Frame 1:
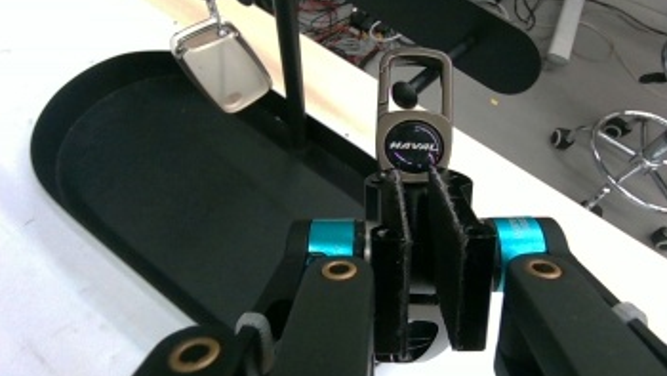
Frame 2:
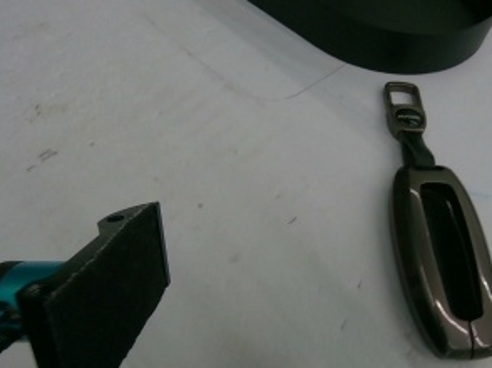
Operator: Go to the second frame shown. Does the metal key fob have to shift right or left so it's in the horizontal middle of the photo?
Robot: left
